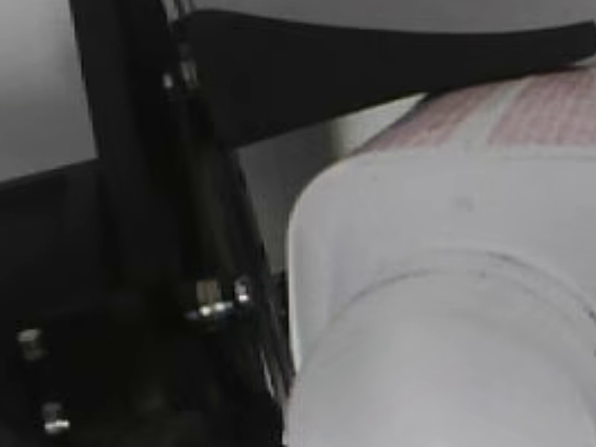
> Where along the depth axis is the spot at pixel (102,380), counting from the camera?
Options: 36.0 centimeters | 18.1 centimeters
18.1 centimeters
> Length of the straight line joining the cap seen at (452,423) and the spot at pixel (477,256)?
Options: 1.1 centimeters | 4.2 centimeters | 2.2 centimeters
2.2 centimeters
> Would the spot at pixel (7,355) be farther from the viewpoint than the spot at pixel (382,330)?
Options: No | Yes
Yes
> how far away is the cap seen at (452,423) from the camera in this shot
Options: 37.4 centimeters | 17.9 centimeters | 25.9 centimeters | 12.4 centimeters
12.4 centimeters
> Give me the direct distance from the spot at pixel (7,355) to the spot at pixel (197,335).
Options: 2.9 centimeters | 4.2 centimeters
2.9 centimeters
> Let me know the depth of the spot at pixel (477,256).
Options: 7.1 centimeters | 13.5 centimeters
13.5 centimeters
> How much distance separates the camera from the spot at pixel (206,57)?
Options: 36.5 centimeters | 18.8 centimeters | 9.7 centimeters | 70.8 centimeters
18.8 centimeters
